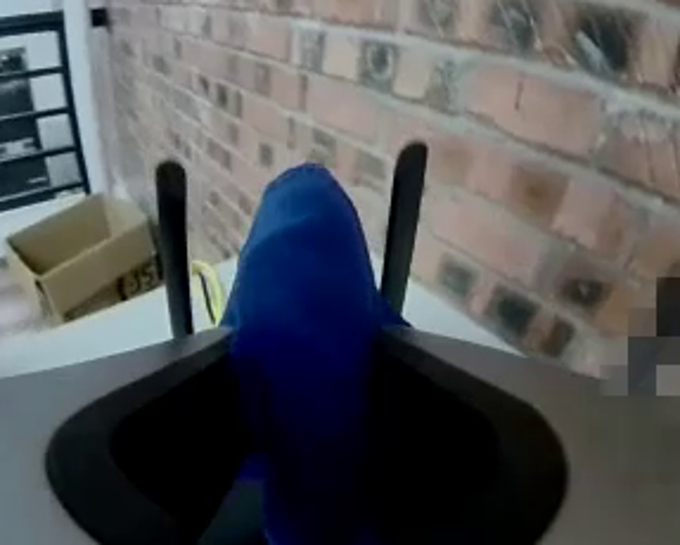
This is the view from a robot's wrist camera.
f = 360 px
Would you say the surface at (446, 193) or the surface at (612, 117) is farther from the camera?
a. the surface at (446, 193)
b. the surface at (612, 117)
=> a
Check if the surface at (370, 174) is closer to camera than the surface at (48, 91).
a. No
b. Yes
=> b
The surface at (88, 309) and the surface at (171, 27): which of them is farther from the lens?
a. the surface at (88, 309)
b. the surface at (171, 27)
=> a
